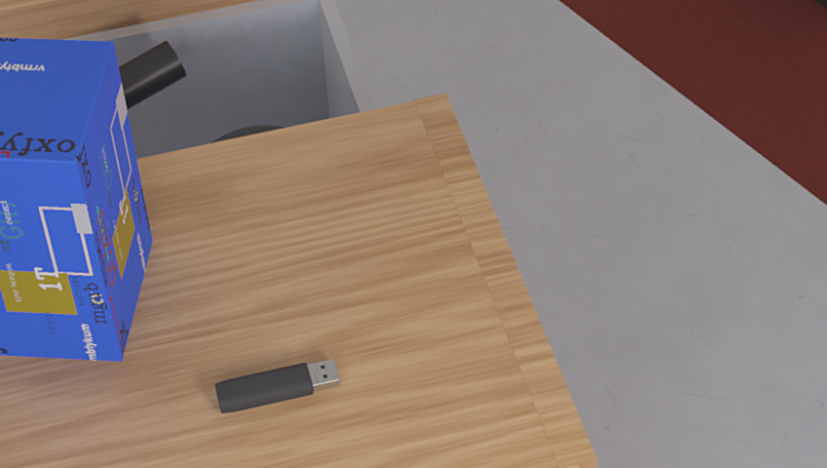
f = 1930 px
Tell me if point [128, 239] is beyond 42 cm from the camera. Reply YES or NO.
YES
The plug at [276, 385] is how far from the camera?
roughly 82.0 cm
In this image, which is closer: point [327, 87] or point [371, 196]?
point [371, 196]
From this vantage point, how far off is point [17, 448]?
roughly 81.3 cm
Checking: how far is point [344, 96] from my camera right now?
roughly 106.0 cm
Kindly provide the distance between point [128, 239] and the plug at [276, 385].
roughly 9.4 cm
